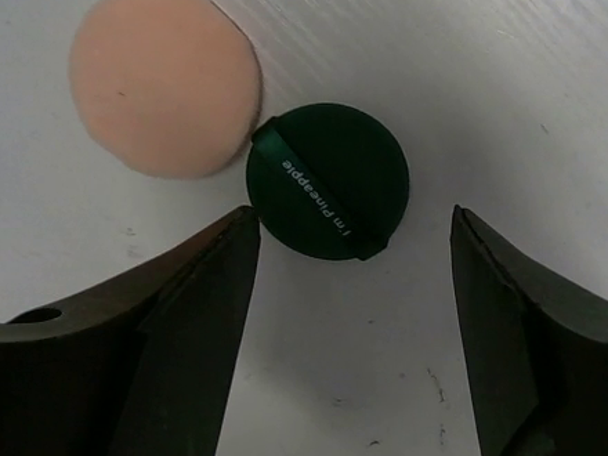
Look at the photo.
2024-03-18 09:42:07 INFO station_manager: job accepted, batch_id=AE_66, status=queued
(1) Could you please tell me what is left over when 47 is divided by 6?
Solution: The remainder is 5.
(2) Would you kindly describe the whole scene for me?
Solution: A dark green round disc with a lettered strip across it lies on a pale, slightly marked surface, next to a peach-coloured round disc at the upper left. Two dark gripper fingers reach in from the lower left and lower right, on either side of the space below the green disc.
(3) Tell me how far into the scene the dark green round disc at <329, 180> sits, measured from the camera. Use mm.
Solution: 169
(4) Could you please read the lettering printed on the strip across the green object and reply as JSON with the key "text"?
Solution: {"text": "I'm Pineapple"}
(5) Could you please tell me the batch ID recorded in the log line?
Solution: The batch ID is AE_66.
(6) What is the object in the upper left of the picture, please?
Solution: A peach-coloured round disc
